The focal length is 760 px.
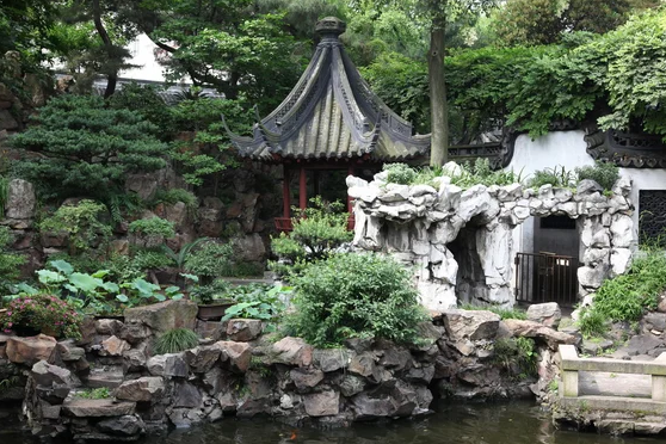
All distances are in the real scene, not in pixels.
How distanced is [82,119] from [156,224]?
10.4ft

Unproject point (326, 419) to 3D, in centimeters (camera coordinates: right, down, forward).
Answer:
(-9, 257, 988)

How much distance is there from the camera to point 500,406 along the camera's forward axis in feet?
35.9

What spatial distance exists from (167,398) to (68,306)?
187cm

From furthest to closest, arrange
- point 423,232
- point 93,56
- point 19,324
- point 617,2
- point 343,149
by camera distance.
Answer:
point 617,2 → point 93,56 → point 343,149 → point 423,232 → point 19,324

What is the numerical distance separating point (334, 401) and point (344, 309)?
120 cm

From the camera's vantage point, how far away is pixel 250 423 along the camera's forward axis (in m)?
10.00

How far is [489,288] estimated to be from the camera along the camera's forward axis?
43.2ft

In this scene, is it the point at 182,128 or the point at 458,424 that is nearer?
the point at 458,424

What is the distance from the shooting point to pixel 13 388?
9.77 m

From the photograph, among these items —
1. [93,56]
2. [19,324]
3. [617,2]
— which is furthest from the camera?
[617,2]

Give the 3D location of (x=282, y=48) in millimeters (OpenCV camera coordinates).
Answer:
(-1251, -4283, 18662)

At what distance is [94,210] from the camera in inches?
548

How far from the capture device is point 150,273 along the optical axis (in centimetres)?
1428

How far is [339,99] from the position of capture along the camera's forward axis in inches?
669

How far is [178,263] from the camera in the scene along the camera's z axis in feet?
42.7

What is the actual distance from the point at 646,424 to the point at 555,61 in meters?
8.45

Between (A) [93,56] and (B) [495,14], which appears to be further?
(B) [495,14]

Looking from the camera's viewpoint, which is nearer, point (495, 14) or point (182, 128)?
point (182, 128)

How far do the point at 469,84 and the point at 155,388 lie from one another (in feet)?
36.5

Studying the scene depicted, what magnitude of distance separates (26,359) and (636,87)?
1124 cm

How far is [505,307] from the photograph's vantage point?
518 inches

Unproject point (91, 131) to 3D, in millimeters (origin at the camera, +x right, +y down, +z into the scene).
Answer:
(-5004, -1866, 15630)
